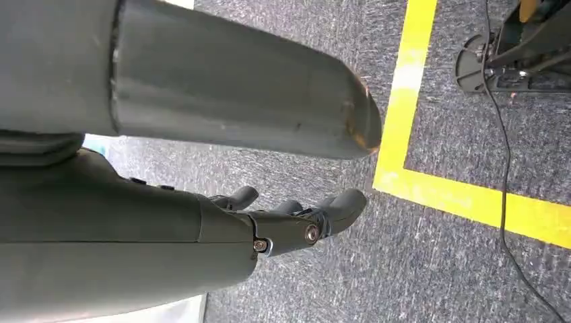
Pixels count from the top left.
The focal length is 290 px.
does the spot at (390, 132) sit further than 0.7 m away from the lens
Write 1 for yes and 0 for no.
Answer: 0
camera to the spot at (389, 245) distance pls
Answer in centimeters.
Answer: 59.5 cm.
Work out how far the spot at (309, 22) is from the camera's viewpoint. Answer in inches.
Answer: 28.5 in.
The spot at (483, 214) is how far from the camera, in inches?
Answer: 18.8 in.
